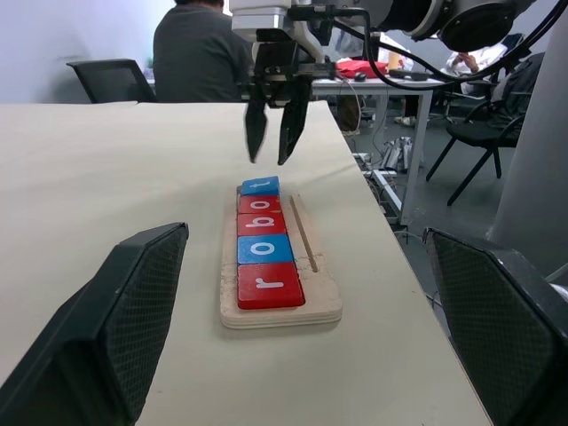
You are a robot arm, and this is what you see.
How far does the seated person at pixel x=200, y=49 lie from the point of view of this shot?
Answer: Approximately 96.2 cm.
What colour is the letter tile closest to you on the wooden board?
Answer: Red
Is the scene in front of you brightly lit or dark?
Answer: Bright
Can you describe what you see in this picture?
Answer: A wooden board holding a row of lettered tiles lies on a pale table between my gripper fingers, with another robot arm's gripper above it and people and chairs in the background.
